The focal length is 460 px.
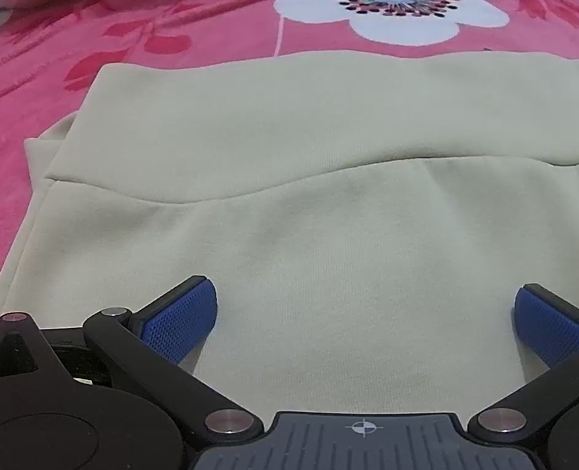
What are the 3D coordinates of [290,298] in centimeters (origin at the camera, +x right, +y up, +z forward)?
(0.0, -2.1, 15.1)

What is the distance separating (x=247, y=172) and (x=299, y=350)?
7.7 centimetres

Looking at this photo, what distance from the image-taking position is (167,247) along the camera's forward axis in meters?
0.171

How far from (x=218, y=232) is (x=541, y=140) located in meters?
0.142

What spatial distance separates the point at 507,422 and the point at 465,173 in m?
0.125

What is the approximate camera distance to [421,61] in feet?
0.712

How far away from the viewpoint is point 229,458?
0.059 meters

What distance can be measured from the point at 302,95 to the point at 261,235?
0.073 m

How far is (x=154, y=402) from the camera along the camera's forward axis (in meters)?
0.074

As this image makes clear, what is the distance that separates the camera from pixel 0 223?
0.204 meters

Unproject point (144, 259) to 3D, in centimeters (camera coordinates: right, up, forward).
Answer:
(-5.5, -1.0, 16.8)

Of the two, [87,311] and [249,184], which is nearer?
[87,311]

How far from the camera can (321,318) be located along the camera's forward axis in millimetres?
145

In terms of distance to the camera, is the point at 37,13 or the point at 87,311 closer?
the point at 87,311

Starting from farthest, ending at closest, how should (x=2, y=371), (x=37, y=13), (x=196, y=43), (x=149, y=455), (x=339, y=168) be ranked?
(x=37, y=13), (x=196, y=43), (x=339, y=168), (x=2, y=371), (x=149, y=455)

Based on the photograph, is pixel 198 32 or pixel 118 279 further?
pixel 198 32

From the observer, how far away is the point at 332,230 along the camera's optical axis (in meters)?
0.162

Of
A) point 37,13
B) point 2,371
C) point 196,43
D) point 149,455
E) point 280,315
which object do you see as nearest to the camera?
point 149,455

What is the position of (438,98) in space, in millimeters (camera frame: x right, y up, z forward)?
(67, 62, 195)

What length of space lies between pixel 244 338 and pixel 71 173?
0.104 m

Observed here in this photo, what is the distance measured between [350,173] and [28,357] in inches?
4.99

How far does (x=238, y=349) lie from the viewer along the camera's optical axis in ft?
0.470

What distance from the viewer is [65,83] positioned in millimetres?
315
